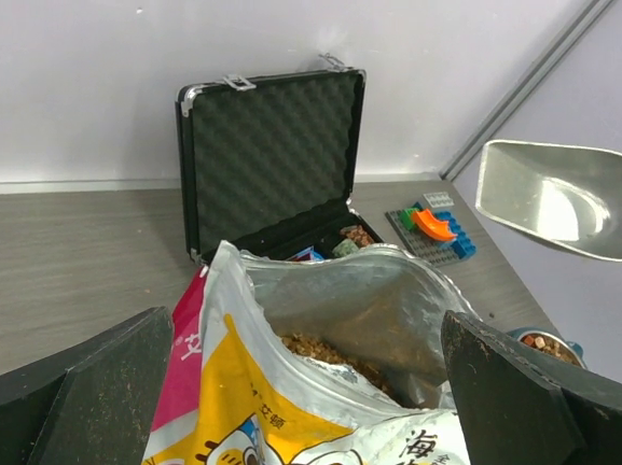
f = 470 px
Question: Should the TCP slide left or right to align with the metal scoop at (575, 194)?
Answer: Right

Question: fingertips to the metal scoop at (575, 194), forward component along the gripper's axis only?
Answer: Approximately 18.0 cm

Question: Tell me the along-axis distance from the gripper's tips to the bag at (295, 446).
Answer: Approximately 0.5 cm

